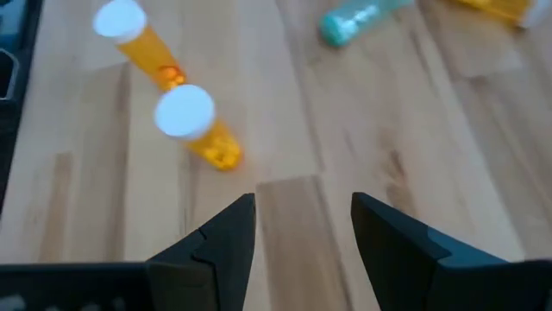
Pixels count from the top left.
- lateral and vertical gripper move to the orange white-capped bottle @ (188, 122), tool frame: 5.2 centimetres to the left, 2.6 centimetres up
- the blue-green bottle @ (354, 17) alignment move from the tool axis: 3.8 centimetres to the right, 7.7 centimetres up
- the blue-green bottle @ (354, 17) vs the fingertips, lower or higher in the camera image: higher
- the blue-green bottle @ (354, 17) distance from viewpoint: 18.6 centimetres
